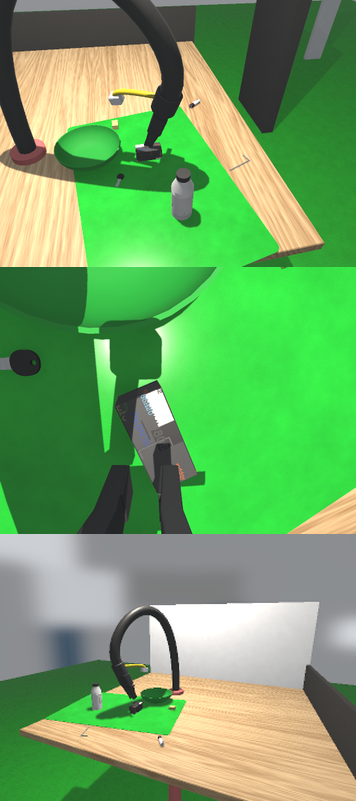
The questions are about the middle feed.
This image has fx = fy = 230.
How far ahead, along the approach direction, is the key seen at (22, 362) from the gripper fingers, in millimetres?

65 mm

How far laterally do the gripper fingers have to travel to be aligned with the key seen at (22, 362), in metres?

left by 0.090 m

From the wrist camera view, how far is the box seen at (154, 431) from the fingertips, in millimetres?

36 mm

